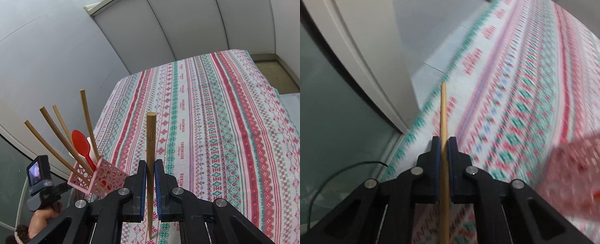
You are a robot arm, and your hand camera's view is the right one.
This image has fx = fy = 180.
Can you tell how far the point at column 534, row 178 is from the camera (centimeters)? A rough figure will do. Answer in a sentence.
The point at column 534, row 178 sits 13 cm from the camera.
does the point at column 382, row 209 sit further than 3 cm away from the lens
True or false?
true
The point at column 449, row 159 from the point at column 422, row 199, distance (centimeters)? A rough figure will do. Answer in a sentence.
From the point at column 449, row 159 to the point at column 422, row 199 it is 3 cm.
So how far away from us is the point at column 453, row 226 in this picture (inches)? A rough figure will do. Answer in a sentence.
The camera sees the point at column 453, row 226 at a depth of 5 in.
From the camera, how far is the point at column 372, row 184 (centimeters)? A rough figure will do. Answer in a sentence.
In this image, the depth of the point at column 372, row 184 is roughly 6 cm.
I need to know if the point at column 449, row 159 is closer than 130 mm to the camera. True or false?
true
